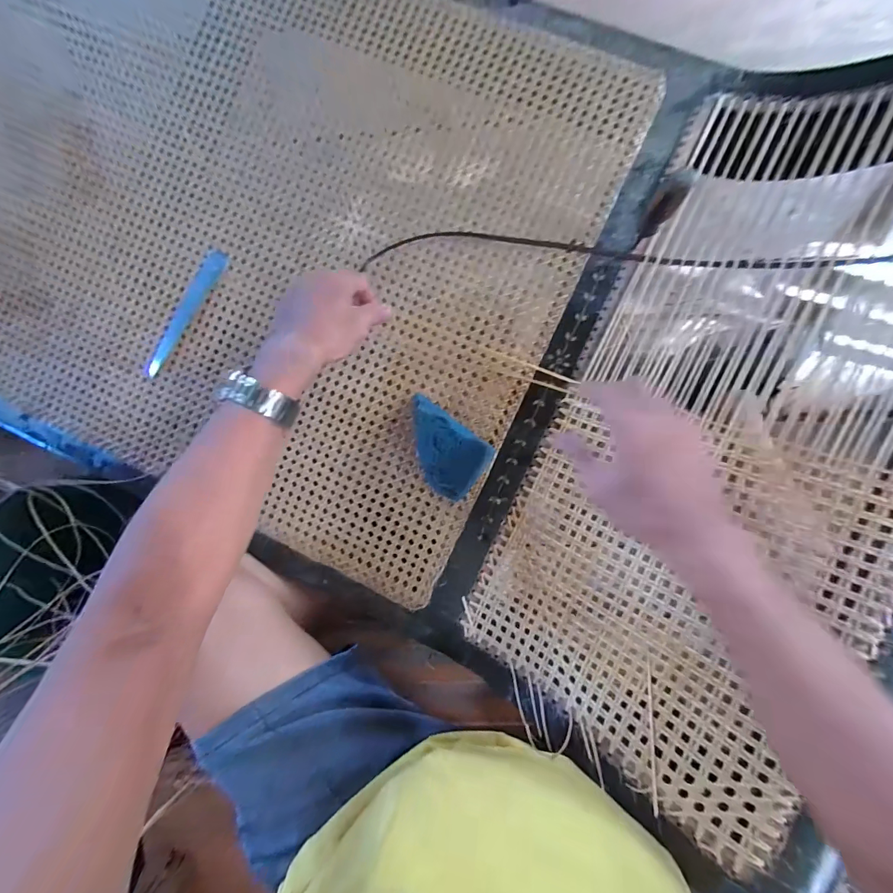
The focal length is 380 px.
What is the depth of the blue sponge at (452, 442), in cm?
43.7
